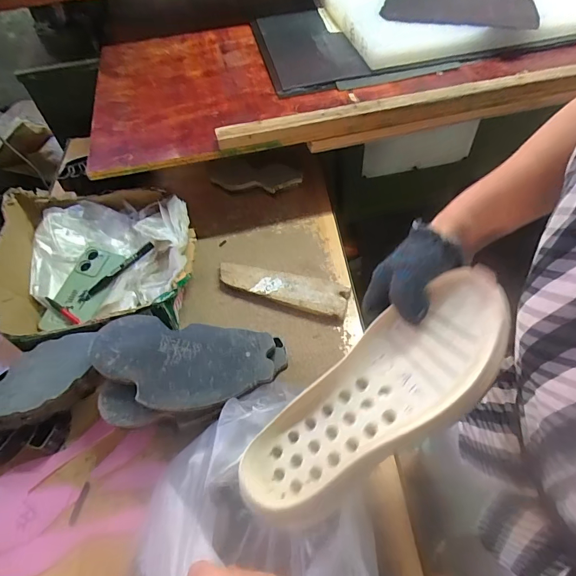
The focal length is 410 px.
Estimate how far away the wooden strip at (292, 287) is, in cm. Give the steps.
Edge pixels: (219, 274), (348, 304)
Real span: about 22.4 cm
Apparent span = sqrt((348 - 219)^2 + (304 - 274)^2) = 132 px
Distance = focal length * real span / apparent span = 410 * 22.4 / 132 = 69.6 cm
